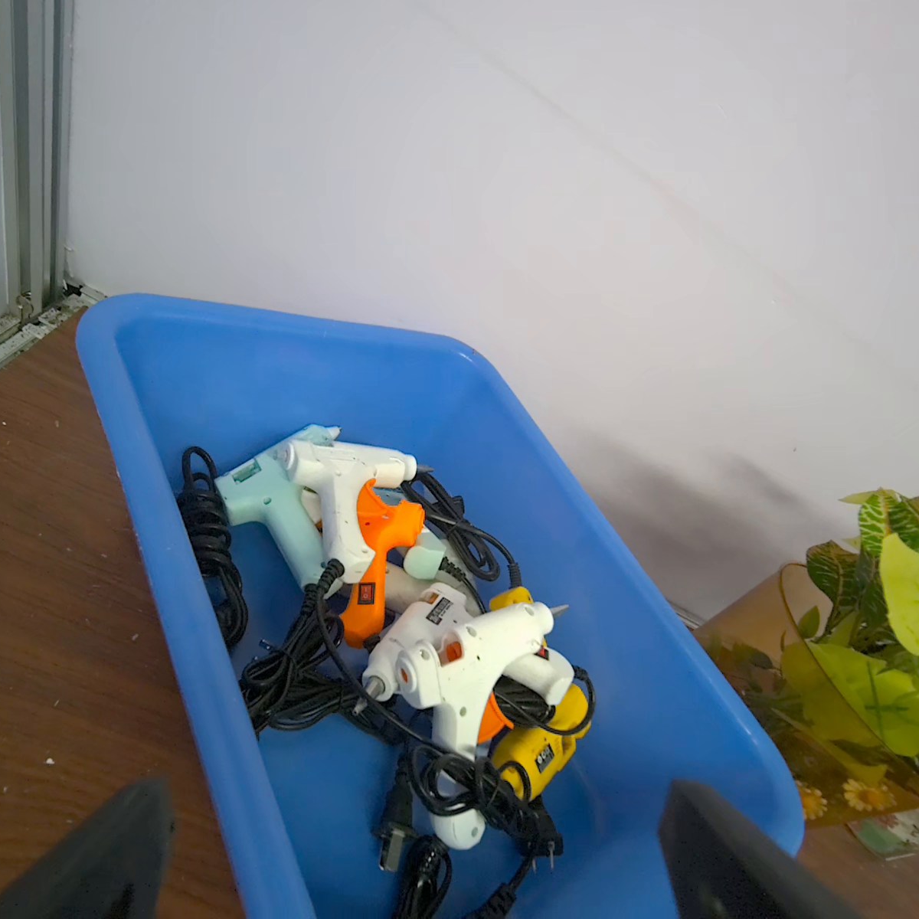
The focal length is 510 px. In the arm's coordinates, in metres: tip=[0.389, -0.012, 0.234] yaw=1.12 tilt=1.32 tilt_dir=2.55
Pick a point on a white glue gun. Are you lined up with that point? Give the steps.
White glue gun: pixel (443, 655)
Going straight down, the gripper lands at: (257, 899)
Offset right in the picture ≈ 0.093 m
Offset up in the picture ≈ 0.118 m
Picture right, in the arm's axes = (cos(yaw), sin(yaw)) = (cos(1.12), sin(1.12)) = (0.436, 0.900)
Picture up, in the arm's axes = (-sin(yaw), cos(yaw)) = (-0.900, 0.436)
Move = offset right × picture right + offset up × picture up = 0.093 × (0.436, 0.900) + 0.118 × (-0.900, 0.436) = (-0.066, 0.135) m
Goal = tip + move = (0.389, -0.012) + (-0.066, 0.135) = (0.323, 0.123) m
Distance to move = √((-0.066)² + 0.135²) = 0.150 m
Lined up (within 0.02 m)? 0.150 ≥ 0.02, so no
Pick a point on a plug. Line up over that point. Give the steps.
Plug: pixel (397, 821)
Going straight down, the gripper lands at: (257, 899)
Offset right in the picture ≈ 0.098 m
Offset up in the picture ≈ 0.059 m
Picture right, in the arm's axes = (cos(yaw), sin(yaw)) = (cos(1.12), sin(1.12)) = (0.436, 0.900)
Picture up, in the arm's axes = (-sin(yaw), cos(yaw)) = (-0.900, 0.436)
Move = offset right × picture right + offset up × picture up = 0.098 × (0.436, 0.900) + 0.059 × (-0.900, 0.436) = (-0.010, 0.114) m
Goal = tip + move = (0.389, -0.012) + (-0.010, 0.114) = (0.379, 0.102) m
Distance to move = √((-0.010)² + 0.114²) = 0.114 m
Lined up already (within 0.02 m)? 0.114 ≥ 0.02, so no
